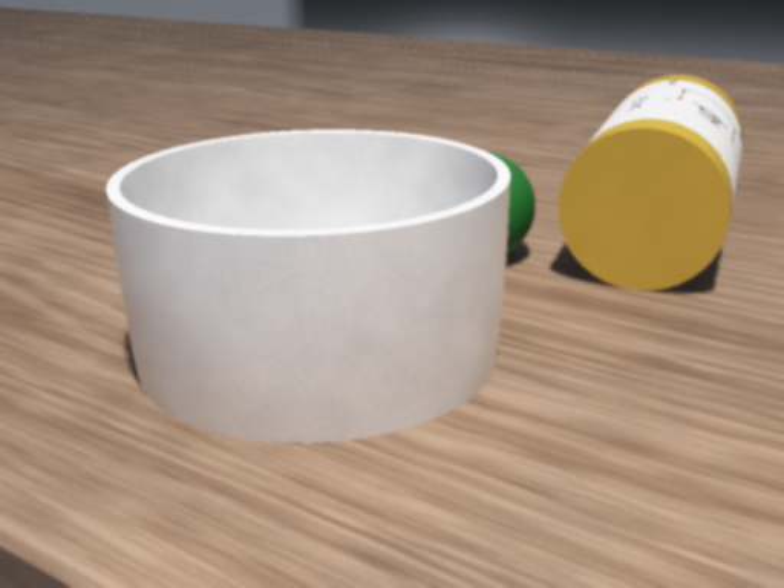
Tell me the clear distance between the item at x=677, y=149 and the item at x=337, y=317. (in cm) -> 4
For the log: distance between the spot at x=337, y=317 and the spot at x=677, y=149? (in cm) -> 13
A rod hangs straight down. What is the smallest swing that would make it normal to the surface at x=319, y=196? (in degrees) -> 89
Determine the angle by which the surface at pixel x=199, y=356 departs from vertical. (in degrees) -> 3
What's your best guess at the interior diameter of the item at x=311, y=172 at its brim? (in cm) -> 10
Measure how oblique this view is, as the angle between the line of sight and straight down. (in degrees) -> 68
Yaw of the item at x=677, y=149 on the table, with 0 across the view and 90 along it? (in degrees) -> 69
